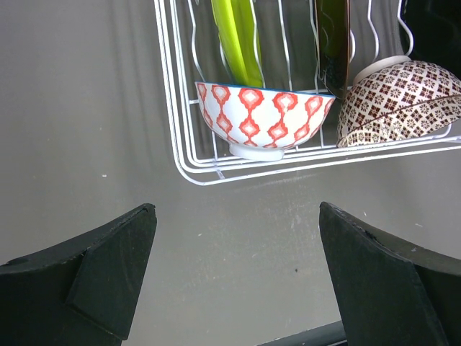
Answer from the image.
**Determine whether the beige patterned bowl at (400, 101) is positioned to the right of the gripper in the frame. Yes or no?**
yes

